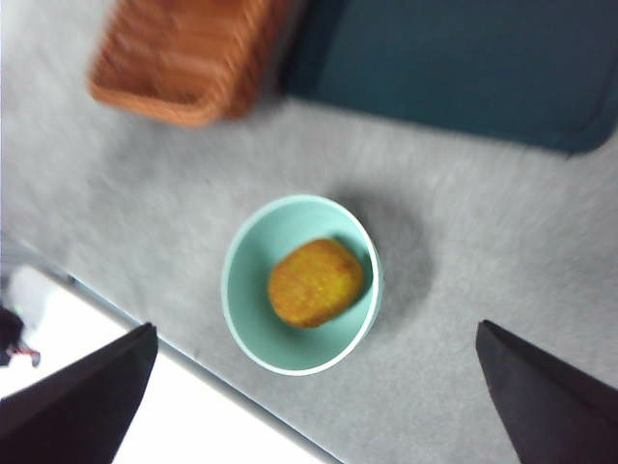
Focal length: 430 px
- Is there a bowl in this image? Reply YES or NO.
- YES
